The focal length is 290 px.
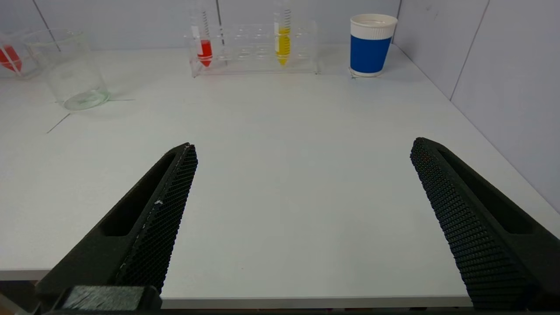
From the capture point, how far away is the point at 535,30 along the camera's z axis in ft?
0.940

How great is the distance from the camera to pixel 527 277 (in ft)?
0.209

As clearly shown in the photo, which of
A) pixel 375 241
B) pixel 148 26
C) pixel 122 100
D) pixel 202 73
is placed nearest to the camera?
pixel 375 241

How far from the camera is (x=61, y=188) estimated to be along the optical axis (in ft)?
1.007

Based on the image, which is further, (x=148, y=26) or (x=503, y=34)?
(x=148, y=26)

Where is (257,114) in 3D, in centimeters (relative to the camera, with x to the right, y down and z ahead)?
(-3.6, -6.8, 41.8)

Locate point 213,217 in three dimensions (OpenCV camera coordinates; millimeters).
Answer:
(-66, 53, 271)

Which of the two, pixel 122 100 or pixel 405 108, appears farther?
pixel 122 100

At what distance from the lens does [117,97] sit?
473 millimetres

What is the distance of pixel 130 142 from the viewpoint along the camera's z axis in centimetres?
37.2

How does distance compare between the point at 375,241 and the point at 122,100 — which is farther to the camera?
the point at 122,100

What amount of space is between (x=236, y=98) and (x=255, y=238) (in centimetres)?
27.2

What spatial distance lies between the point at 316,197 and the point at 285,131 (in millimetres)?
124

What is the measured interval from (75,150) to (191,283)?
0.263 meters

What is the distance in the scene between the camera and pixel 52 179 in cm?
32.0

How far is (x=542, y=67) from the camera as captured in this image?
279mm

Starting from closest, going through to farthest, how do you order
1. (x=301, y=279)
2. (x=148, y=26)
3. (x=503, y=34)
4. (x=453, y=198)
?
(x=453, y=198), (x=301, y=279), (x=503, y=34), (x=148, y=26)

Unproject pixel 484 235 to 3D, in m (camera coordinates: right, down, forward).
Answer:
(0.055, 0.020, 0.077)

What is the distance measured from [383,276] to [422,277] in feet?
0.099

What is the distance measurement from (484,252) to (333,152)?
0.883ft

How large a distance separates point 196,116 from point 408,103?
1.056 feet

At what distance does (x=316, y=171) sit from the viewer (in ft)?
1.048

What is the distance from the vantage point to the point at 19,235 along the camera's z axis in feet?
0.854
